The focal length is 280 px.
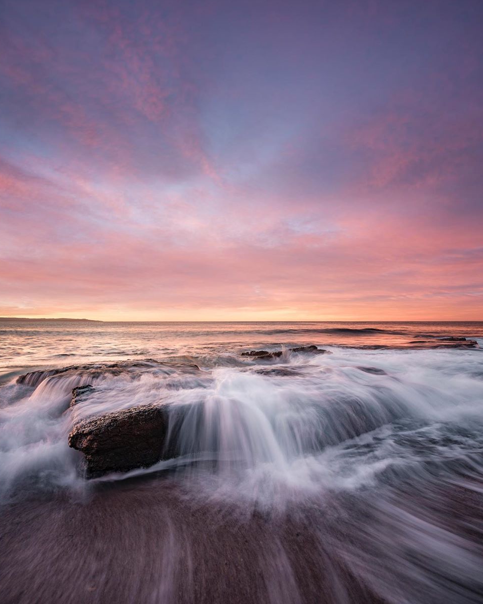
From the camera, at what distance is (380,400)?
20.2 ft

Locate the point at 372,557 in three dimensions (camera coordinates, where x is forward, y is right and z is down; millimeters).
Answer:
(2358, 1054, 2078)

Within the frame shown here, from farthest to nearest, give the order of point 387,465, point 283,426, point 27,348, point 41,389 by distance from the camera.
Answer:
point 27,348 > point 41,389 > point 283,426 > point 387,465

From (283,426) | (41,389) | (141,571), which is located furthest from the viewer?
(41,389)

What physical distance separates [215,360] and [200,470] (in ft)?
28.5

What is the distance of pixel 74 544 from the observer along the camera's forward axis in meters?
2.36

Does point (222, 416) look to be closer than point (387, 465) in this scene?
No

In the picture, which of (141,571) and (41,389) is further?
(41,389)

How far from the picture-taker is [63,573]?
209 cm

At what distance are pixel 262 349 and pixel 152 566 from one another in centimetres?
1546

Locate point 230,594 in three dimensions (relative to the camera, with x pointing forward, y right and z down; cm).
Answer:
(198, -8, 203)

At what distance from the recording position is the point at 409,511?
119 inches

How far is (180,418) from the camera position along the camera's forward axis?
4.51 meters

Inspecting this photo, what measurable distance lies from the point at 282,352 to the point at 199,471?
32.3 feet

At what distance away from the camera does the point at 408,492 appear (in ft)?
11.1

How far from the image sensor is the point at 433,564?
2.37 m

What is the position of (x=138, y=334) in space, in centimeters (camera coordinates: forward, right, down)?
(3604, -1333, 442)

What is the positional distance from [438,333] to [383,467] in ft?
123

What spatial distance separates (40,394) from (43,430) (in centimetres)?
231

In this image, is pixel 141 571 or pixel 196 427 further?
pixel 196 427

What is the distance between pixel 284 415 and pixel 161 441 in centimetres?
213

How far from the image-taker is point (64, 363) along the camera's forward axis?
36.8 feet

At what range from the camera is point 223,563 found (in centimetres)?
223
